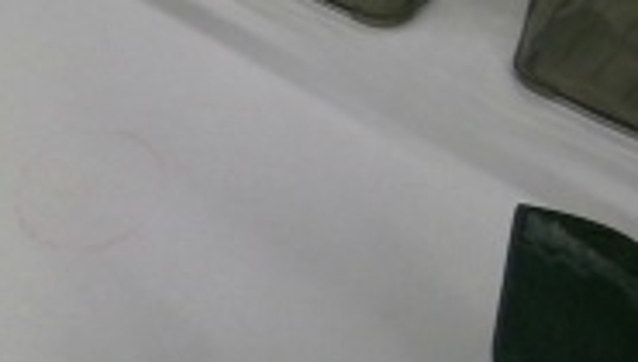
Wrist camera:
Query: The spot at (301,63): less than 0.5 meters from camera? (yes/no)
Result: yes
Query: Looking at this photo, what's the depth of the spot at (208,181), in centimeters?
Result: 18.8 centimeters
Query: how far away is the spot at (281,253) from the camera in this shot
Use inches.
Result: 6.9 inches
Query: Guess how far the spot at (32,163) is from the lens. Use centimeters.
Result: 19.0 centimeters
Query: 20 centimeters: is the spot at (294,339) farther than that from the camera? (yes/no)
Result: no
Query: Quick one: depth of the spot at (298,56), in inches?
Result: 8.5 inches
